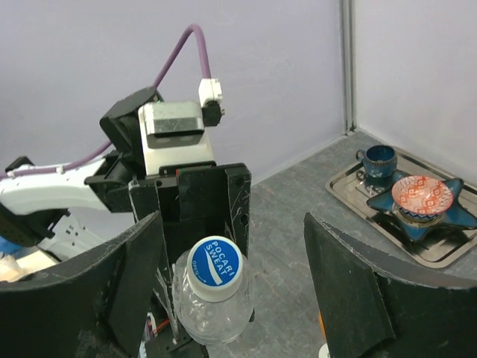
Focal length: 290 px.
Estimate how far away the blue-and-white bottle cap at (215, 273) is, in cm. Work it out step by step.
Real span ≈ 3.5 cm
Edge pixels: (215, 236), (215, 301)
Span in pixels = 301 - 236 = 65 px
Depth = focal length * real span / span in pixels = 290 * 3.5 / 65 = 15.6 cm
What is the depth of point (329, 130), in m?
1.019
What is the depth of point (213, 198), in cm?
26.1
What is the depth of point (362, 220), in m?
0.716
